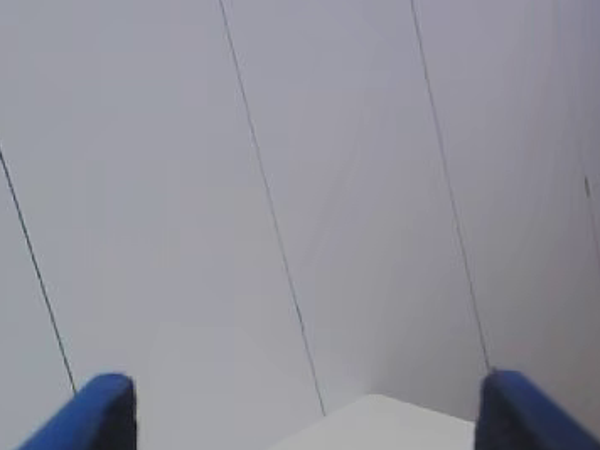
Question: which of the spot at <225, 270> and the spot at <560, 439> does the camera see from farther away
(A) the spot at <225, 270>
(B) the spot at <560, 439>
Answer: (A)

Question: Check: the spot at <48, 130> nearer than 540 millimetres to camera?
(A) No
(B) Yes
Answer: (A)

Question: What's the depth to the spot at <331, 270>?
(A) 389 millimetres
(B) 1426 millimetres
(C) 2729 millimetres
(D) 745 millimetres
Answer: (B)

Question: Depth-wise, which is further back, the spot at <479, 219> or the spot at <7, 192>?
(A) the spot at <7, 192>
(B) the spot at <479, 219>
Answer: (B)

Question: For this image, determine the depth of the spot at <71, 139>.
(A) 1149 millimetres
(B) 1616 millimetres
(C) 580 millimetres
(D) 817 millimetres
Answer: (A)

